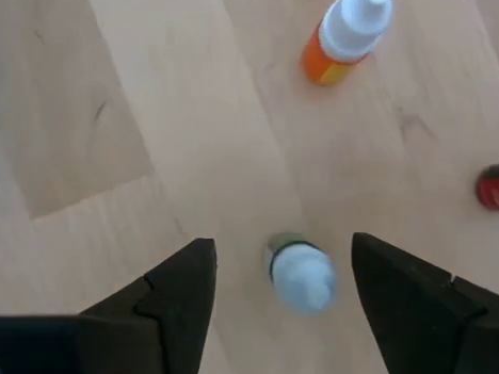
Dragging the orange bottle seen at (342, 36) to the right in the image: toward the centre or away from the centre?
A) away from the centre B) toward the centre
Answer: A)
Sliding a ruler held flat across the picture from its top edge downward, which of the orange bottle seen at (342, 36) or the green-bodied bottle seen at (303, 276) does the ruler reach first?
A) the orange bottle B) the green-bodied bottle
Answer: A)
